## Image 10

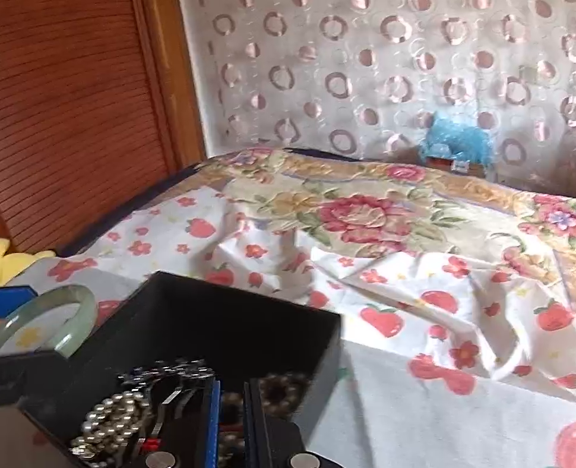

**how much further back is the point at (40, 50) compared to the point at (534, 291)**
5.3 inches

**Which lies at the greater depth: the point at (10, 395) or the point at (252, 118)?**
The point at (252, 118)

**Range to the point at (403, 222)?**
37.7 inches

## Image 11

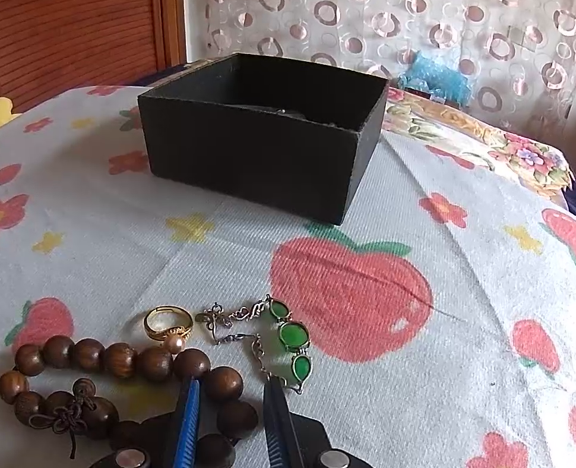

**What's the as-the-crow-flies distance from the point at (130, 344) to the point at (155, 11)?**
53.6 inches

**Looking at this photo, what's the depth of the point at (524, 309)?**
6.7 inches

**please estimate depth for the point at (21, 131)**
11.8 inches

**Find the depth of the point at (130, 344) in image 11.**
5.2 inches

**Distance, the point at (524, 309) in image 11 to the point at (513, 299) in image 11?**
0.3 inches

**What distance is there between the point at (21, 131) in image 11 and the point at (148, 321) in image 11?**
12.2 inches

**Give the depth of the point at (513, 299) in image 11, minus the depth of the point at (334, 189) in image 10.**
-39.1 inches

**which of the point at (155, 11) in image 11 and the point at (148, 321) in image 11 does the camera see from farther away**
The point at (155, 11) in image 11

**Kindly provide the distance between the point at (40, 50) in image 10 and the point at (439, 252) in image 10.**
44.9 inches

